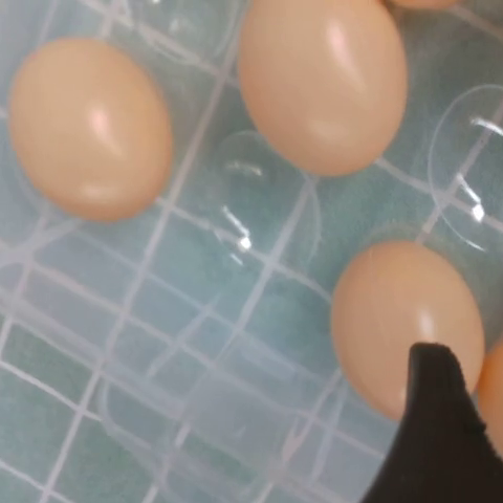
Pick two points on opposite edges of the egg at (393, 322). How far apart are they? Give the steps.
Physical span ≈ 4.1 cm
Endpoints: (335, 344), (473, 292)
Span in pixels = √((473 − 335)² + (344 − 292)²) = 147 px
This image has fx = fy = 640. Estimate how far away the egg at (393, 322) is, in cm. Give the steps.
Depth = focal length × physical span / span in pixels = 640 × 4.1 / 147 = 17.9 cm
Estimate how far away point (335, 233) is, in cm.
19.8
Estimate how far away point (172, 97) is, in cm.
19.6
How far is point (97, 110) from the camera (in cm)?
16.0
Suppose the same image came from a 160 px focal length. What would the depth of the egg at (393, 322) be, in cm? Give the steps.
Depth = focal length × physical span / span in pixels = 160 × 4.1 / 147 = 4.5 cm
